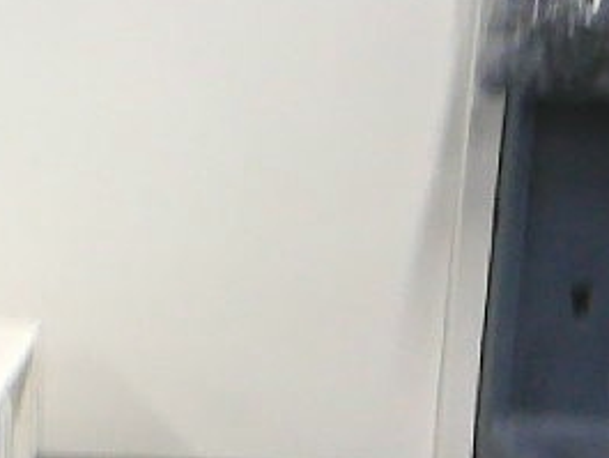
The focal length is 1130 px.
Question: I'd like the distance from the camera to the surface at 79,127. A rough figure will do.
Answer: Around 82 cm.

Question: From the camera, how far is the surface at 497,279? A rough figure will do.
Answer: Around 83 cm.

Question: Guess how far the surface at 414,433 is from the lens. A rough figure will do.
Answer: Around 86 cm.

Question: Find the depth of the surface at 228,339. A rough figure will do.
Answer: Around 84 cm.

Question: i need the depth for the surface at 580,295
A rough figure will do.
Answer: Around 83 cm.

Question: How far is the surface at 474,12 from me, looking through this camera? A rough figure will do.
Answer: Around 82 cm.

